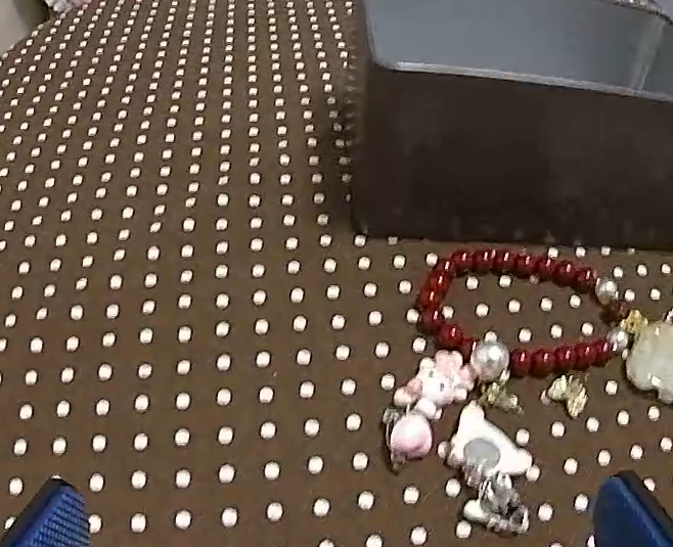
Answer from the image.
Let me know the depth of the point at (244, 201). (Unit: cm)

22.8 cm

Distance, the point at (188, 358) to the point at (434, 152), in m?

0.097 m

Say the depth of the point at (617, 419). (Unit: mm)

173 mm

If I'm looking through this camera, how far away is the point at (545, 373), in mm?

182 mm

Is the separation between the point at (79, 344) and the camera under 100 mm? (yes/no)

No

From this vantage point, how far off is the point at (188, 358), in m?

0.179 m

